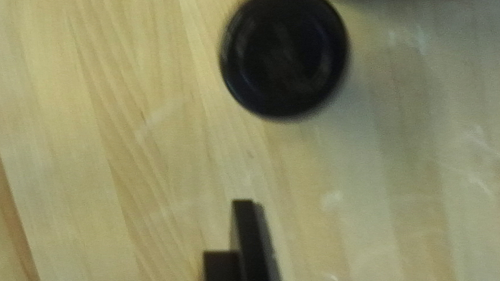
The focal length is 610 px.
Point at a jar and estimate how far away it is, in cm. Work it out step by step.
Position in the image: (284, 55)
Endpoints: (219, 53), (349, 53)
Apparent size = 349 - 219 = 130 px
True size ≈ 4.4 cm
Depth = focal length · true size / apparent size = 610 · 4.4 / 130 = 20.6 cm
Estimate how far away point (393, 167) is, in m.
0.322
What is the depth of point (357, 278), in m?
0.337
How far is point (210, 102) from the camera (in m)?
0.318
